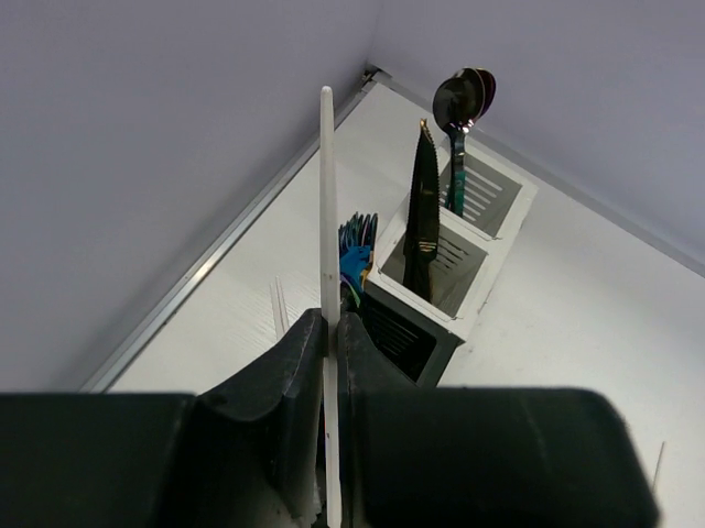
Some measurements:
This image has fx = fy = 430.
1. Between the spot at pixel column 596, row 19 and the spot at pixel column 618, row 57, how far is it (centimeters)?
The distance is about 5.0 centimeters.
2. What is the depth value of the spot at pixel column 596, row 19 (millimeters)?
I'd estimate 451 millimeters.
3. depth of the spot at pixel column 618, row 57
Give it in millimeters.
Estimated at 467 millimeters.
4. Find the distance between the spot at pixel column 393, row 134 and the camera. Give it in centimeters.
59.2 centimeters.
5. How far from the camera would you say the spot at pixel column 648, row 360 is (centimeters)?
Depth: 51.1 centimeters.
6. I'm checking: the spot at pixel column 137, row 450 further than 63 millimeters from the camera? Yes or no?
No
